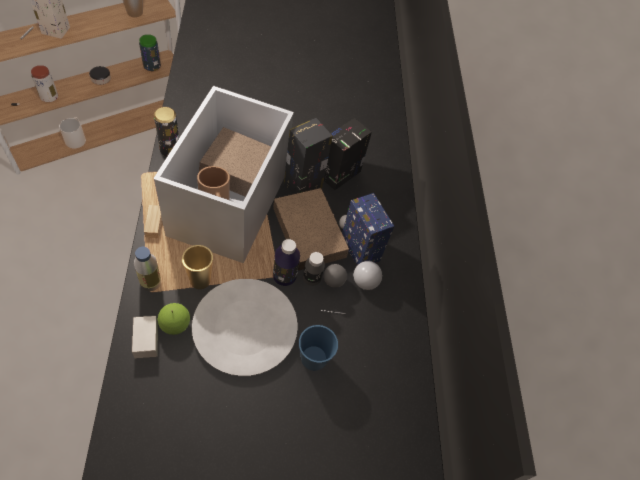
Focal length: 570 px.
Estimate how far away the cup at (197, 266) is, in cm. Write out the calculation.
Real size ≈ 9.9 cm
Edge pixels: (197, 245), (197, 288)
Size in the image = 288 − 245 = 43 px
Depth = focal length × real size / size in the image = 570 × 9.9 / 43 = 131.2 cm
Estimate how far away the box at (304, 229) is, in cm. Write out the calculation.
Real size ≈ 13.4 cm
Edge pixels: (285, 238), (334, 218)
Size in the image = √((334 − 285)² + (238 − 218)²) = 53 px
Depth = focal length × real size / size in the image = 570 × 13.4 / 53 = 144.1 cm
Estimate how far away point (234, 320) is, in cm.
125.6
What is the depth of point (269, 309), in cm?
127.9
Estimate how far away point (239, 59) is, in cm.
171.4
